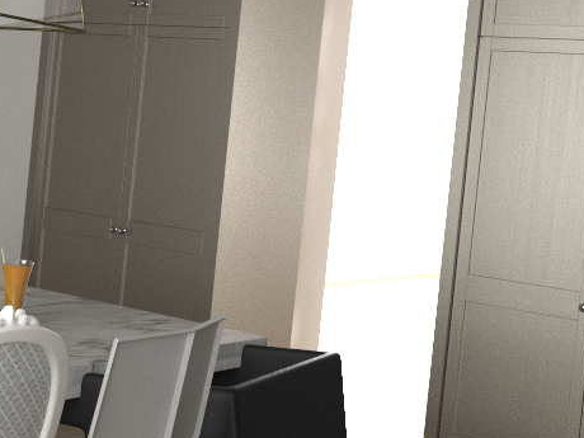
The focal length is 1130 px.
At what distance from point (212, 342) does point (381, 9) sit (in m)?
7.45

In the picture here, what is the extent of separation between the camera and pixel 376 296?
8.46m

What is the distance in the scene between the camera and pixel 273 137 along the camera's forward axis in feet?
14.9

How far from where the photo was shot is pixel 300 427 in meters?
2.41

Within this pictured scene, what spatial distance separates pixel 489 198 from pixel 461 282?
30 centimetres

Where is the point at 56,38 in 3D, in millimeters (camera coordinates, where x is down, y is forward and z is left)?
(-773, 4815, 1008)

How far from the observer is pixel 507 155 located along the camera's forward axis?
369cm

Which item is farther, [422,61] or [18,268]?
[422,61]

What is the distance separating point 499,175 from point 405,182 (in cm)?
622

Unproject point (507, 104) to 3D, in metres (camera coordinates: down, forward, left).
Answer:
(-0.38, 3.68, -0.71)

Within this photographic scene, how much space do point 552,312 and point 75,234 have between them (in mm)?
2111

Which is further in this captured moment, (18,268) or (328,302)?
(328,302)

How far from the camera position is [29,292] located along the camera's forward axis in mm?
3159

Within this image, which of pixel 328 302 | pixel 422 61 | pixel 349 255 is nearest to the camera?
pixel 328 302

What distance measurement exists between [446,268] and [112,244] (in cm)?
152

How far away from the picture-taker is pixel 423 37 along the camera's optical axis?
9873 mm

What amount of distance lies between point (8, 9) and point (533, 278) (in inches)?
74.3

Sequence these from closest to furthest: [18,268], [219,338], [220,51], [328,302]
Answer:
[219,338] → [18,268] → [220,51] → [328,302]

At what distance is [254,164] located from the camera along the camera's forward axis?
14.6 ft

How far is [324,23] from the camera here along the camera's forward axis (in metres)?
4.84

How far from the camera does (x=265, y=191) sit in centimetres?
453

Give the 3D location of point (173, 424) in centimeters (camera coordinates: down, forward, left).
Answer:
(34, 192, 20)

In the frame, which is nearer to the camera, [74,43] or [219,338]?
[219,338]
